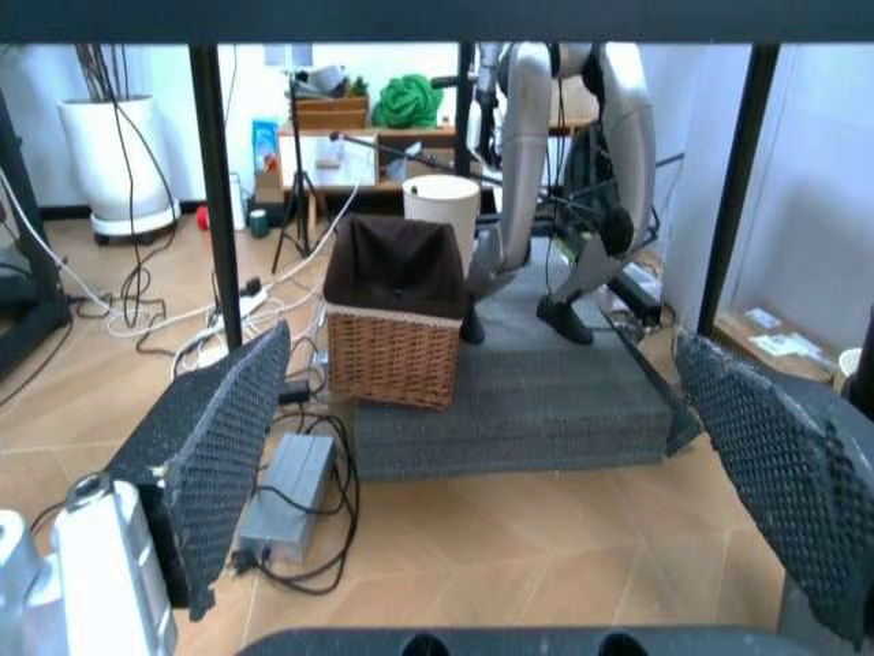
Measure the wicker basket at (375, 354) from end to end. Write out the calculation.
Physical size ≈ 28.9 cm
Endpoints: (329, 348), (455, 365)
Apparent size = √((455 - 329)² + (365 - 348)²) = 127 px
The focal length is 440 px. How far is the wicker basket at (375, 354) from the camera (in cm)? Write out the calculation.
Depth = focal length · physical size / apparent size = 440 · 28.9 / 127 = 100.1 cm
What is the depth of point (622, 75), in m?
1.033
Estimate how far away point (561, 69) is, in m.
1.063
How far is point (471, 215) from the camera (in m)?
1.403
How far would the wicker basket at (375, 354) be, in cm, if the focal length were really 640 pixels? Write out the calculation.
Depth = focal length · physical size / apparent size = 640 · 28.9 / 127 = 145.6 cm
